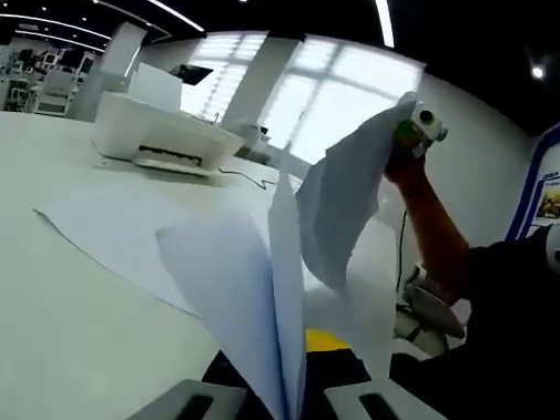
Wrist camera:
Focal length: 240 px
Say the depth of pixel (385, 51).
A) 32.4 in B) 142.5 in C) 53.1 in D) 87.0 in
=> D) 87.0 in
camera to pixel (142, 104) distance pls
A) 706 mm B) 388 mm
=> B) 388 mm
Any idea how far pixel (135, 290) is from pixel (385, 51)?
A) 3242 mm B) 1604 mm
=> A) 3242 mm
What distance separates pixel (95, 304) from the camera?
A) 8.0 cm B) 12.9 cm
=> B) 12.9 cm
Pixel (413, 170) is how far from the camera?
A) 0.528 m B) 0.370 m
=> B) 0.370 m
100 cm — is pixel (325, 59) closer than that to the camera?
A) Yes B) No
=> B) No
